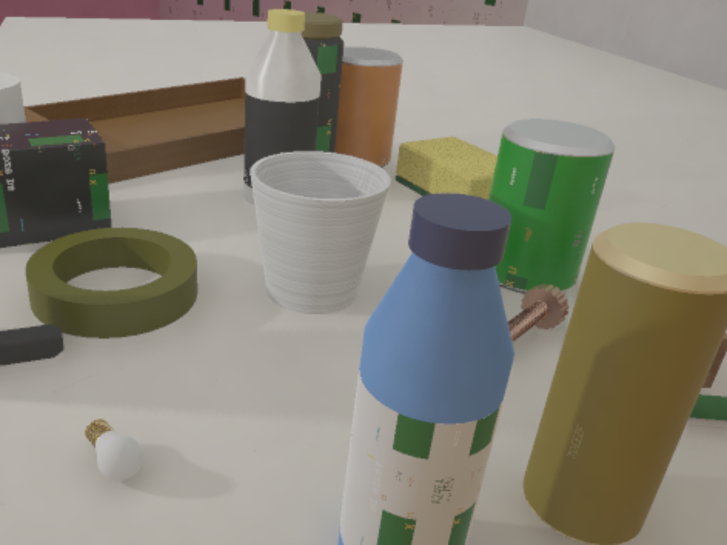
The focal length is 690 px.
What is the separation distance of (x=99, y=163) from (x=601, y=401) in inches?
15.33

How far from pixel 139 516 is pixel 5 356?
0.140 meters

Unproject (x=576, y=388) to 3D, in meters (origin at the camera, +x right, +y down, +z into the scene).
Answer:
(0.084, 0.046, 0.284)

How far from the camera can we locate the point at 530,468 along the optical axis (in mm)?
321

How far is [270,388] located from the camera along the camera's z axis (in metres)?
0.382

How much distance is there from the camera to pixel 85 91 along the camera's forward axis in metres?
0.895

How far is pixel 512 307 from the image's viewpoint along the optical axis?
0.493 m

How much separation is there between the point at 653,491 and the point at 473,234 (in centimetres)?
16.4

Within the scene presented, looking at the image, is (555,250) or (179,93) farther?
(179,93)

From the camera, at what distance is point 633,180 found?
2.505 ft

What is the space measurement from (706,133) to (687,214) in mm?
341

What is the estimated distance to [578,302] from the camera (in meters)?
0.283

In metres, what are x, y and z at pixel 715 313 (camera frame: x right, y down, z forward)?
(0.122, 0.014, 0.254)

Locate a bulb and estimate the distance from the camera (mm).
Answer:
[114, 451], 299 mm

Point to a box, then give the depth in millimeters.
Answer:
[10, 183], 475 millimeters

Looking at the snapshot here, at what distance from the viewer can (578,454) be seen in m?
0.291

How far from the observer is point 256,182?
1.383 ft

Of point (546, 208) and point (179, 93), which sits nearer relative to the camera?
point (546, 208)
